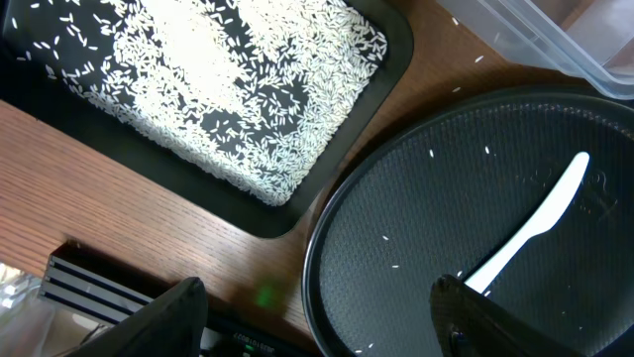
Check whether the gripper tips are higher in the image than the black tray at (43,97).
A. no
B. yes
A. no
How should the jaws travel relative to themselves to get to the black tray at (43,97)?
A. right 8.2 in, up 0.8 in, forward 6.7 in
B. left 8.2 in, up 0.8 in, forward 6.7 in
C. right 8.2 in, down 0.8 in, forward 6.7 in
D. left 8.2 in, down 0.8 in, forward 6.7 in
B. left 8.2 in, up 0.8 in, forward 6.7 in
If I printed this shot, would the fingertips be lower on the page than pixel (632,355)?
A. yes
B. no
B. no
